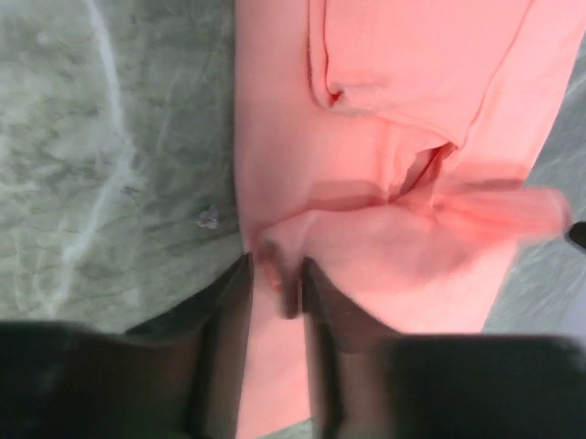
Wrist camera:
Hey, is the cloth at pixel (396, 119) within 5.6 centimetres of your fingertips right now? Reply YES or NO.
=> NO
